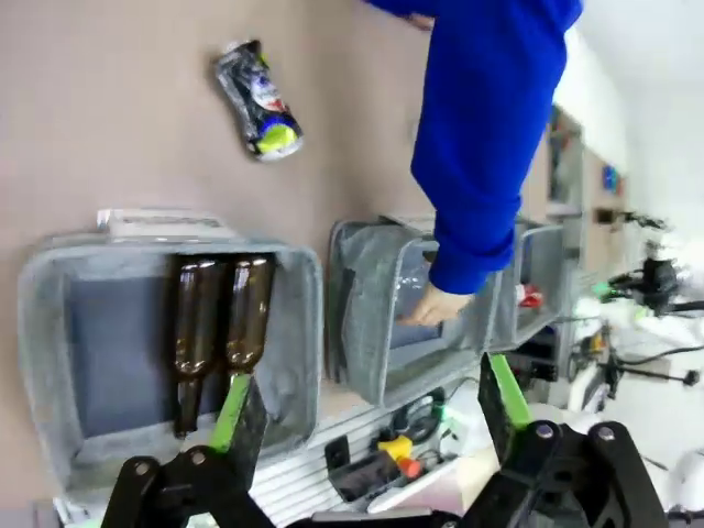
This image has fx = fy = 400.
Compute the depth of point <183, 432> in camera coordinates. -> 36.6 cm.
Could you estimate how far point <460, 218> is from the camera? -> 36.4 cm.
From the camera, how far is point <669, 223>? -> 235.9 cm.
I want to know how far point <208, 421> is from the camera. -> 40.5 cm.
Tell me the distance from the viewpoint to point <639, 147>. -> 245.3 cm.
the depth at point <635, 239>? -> 246.7 cm.
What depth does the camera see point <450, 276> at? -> 42.2 cm.
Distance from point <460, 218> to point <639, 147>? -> 313.5 cm.
